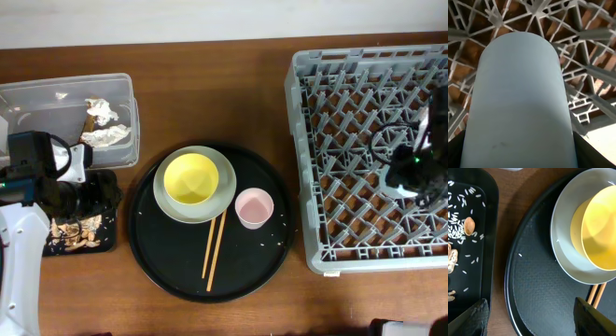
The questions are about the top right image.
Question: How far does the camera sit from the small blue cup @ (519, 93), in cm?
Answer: 7.5

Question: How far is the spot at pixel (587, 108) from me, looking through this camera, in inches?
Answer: 10.4

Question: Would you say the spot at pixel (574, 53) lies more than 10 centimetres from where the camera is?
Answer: yes

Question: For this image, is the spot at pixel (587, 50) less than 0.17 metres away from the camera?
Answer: no

